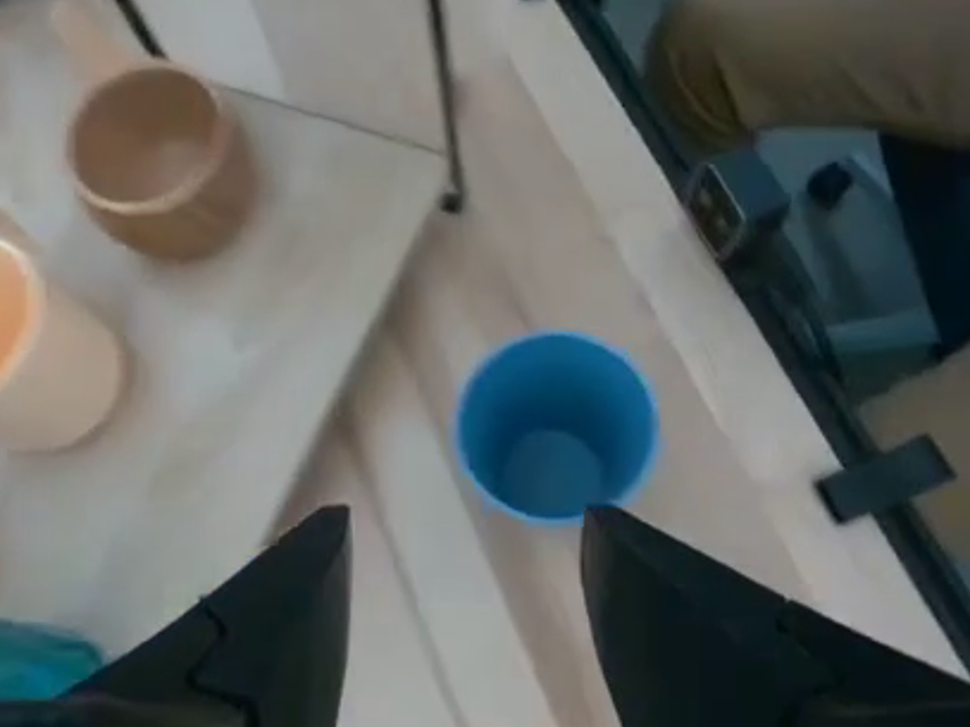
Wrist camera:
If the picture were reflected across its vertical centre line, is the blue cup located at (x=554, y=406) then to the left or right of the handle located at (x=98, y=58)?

left

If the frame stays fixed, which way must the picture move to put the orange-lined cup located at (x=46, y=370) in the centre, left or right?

right

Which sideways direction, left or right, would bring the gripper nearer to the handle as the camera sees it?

left

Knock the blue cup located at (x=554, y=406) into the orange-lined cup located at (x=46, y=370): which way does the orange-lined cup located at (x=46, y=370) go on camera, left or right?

left

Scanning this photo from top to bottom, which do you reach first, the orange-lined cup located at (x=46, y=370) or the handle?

the handle

